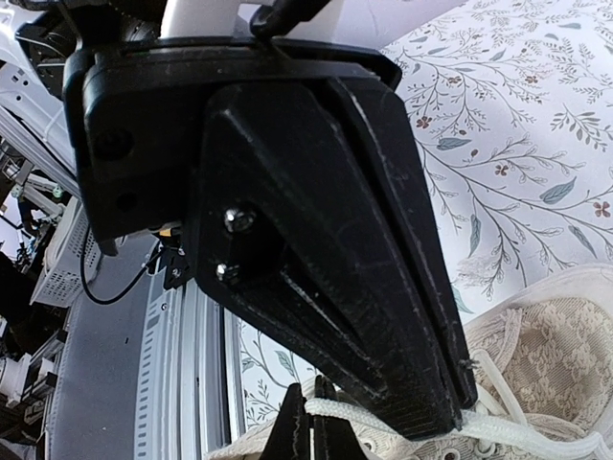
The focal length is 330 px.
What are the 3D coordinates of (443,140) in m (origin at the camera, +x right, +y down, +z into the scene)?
(0.126, -0.081, 0.278)

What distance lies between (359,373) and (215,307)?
0.289 m

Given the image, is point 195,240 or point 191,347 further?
point 191,347

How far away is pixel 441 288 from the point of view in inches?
2.38

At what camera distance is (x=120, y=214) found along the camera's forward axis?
0.231ft

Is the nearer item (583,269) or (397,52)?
(583,269)

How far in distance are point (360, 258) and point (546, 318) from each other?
0.122 metres

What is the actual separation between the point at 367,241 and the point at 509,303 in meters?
0.119

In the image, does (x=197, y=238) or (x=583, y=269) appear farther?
(x=583, y=269)

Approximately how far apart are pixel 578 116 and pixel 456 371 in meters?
0.275

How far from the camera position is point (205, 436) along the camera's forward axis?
23.6cm

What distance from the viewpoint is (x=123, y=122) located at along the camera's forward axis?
0.157 ft

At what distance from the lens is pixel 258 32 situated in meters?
0.072

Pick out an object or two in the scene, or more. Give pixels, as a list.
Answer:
- laces [356,414]

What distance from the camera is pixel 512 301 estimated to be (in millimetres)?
131

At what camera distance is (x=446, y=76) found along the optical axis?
0.330 m

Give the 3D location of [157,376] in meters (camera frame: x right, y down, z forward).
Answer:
(-0.170, 0.167, 0.316)

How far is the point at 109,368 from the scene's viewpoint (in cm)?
38.7
